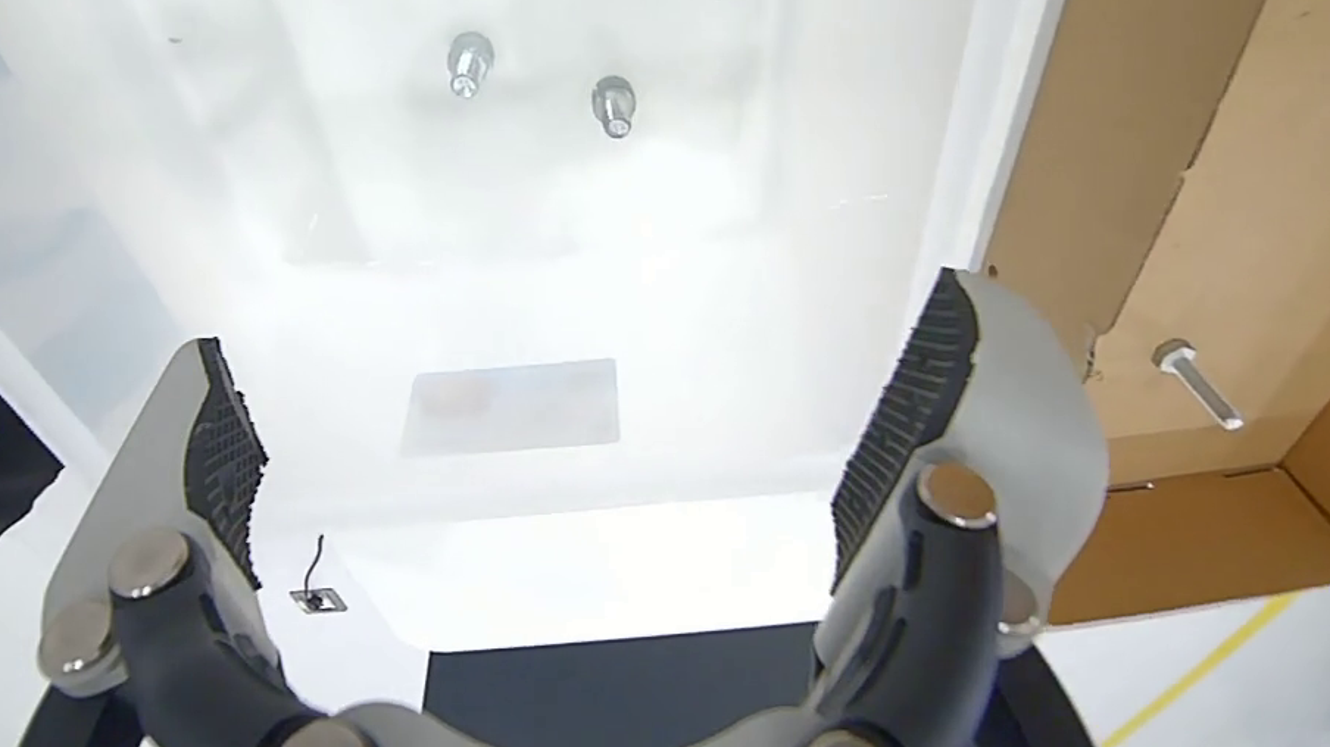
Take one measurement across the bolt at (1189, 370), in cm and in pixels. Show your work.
Real span ≈ 4.1 cm
Edge pixels: (1160, 344), (1243, 420)
Apparent span = √((1243 - 1160)² + (420 - 344)²) = 113 px
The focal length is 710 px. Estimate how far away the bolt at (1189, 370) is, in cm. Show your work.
Distance = focal length · real span / apparent span = 710 · 4.1 / 113 = 25.8 cm
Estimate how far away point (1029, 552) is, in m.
0.081
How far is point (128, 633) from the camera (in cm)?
7.3
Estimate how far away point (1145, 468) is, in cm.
34.0
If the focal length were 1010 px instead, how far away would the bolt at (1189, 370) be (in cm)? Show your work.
Distance = focal length · real span / apparent span = 1010 · 4.1 / 113 = 36.6 cm
